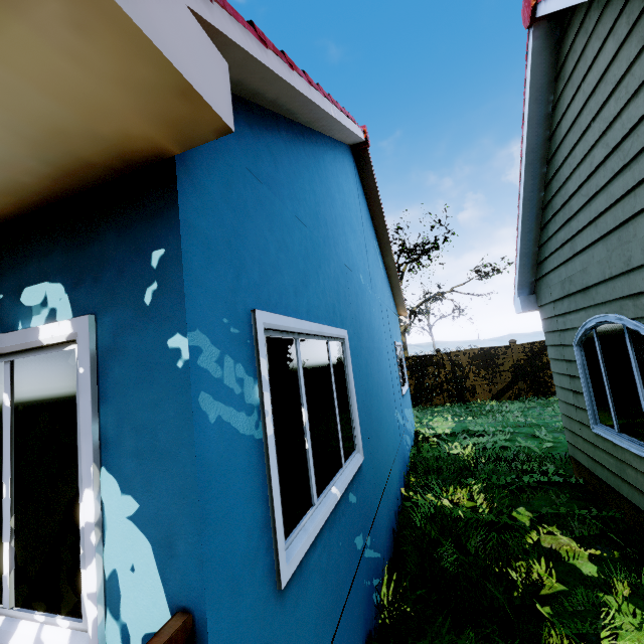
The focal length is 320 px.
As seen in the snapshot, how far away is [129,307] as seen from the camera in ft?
4.53

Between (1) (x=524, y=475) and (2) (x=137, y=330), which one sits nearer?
(2) (x=137, y=330)

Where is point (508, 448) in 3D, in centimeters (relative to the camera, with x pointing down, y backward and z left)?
(286, -730, -423)

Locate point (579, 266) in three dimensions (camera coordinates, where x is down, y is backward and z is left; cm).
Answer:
(-77, -444, -354)

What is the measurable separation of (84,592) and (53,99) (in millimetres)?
1866

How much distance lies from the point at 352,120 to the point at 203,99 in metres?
4.77

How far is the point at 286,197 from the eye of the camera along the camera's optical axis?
254 centimetres

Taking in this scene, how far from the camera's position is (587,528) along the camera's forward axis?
167 inches

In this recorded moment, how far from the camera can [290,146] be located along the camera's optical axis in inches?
111

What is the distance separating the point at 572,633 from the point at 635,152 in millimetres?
4402

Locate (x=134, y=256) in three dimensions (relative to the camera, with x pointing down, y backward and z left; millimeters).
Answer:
(-285, -1395, 813)

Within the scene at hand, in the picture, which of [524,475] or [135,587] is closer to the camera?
[135,587]

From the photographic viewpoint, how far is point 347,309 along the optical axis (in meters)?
3.95

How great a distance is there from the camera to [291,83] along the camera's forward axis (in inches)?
82.8

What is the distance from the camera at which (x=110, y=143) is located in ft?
4.08

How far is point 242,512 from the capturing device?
142 centimetres

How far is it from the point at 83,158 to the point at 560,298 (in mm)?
6180

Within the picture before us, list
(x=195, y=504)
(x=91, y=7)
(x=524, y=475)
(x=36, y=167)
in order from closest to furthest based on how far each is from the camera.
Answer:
(x=91, y=7)
(x=195, y=504)
(x=36, y=167)
(x=524, y=475)

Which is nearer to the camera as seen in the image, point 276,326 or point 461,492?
point 276,326

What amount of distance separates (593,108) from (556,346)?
368cm

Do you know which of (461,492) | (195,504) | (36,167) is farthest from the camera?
(461,492)

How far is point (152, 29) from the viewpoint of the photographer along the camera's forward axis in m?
0.90

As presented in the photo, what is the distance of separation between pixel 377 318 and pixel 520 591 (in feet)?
13.8
